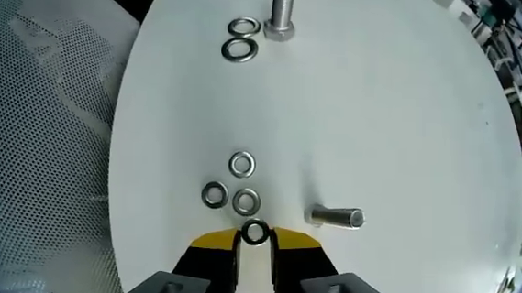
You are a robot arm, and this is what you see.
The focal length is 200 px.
3 centimetres: is the washer at [240, 174] wider than that? (yes/no)

no

Camera-to-washer at [240, 174] range? Roughly is fine. Tell me briefly.

14 centimetres or so.

